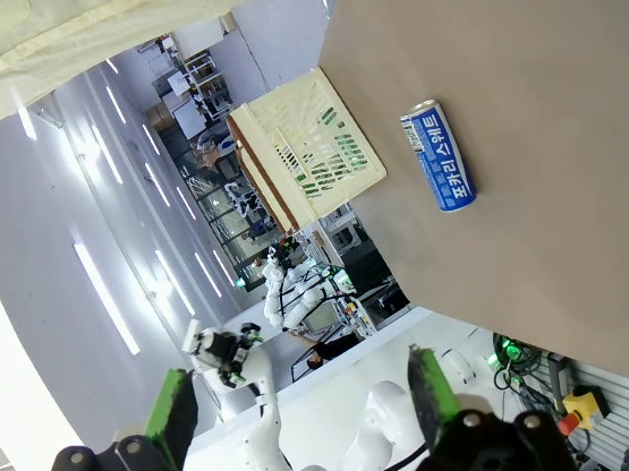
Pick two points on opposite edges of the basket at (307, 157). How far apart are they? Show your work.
Real span ~ 24.8 cm
Edges: (268, 94), (337, 206)
Span in pixels = sqrt((337 - 268)**2 + (206 - 94)**2) = 132 px
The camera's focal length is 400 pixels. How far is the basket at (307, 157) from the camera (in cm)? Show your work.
Distance from the camera = focal length * real span / span in pixels = 400 * 24.8 / 132 = 75.2 cm
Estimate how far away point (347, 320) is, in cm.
367.7
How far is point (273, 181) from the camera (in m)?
0.712
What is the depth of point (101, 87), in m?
5.249
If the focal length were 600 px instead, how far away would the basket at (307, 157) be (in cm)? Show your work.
Distance from the camera = focal length * real span / span in pixels = 600 * 24.8 / 132 = 112.7 cm
